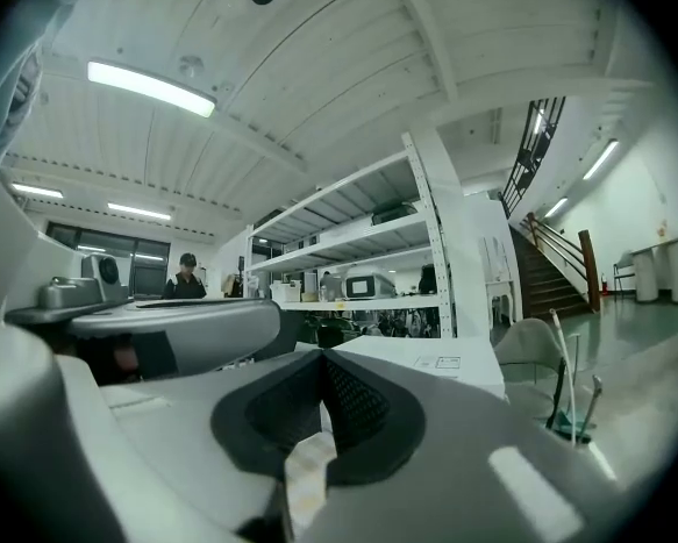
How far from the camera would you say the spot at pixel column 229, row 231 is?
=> about 3795 mm
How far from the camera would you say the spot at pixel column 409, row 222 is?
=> about 856 mm
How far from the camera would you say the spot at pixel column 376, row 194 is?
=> about 1323 mm
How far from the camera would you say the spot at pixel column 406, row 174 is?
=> about 1087 mm
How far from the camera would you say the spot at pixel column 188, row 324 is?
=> about 59 mm
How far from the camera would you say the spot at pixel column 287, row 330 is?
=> about 1049 mm
